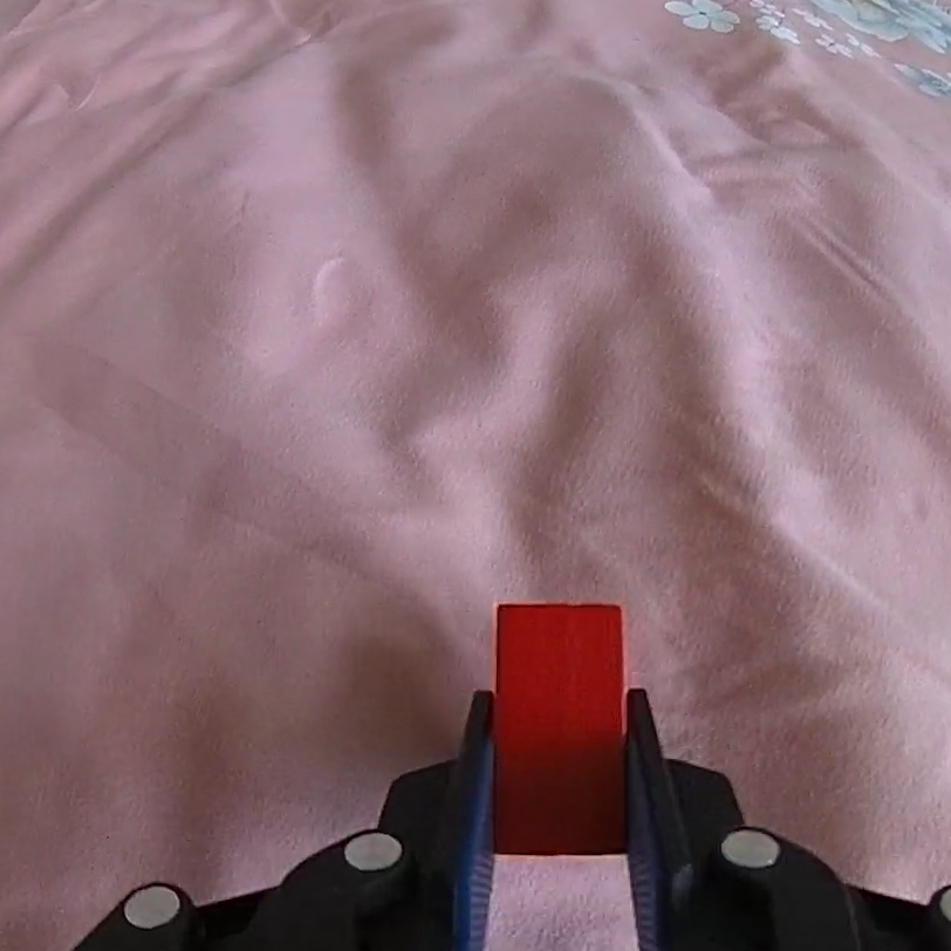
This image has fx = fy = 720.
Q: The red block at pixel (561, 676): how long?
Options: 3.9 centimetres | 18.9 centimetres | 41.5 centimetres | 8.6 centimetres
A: 3.9 centimetres
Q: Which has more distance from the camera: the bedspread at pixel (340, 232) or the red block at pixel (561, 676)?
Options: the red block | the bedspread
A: the bedspread
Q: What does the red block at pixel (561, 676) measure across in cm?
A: 2.0 centimetres
